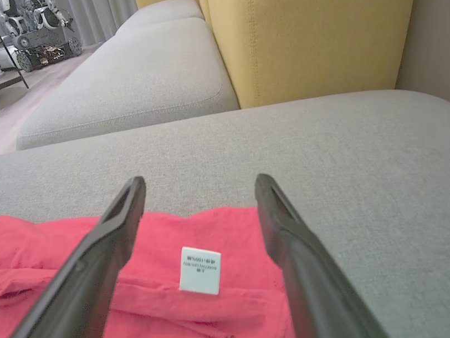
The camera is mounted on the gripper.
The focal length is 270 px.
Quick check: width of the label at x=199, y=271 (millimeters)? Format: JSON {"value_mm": 26}
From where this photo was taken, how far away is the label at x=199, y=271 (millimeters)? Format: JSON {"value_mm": 178}
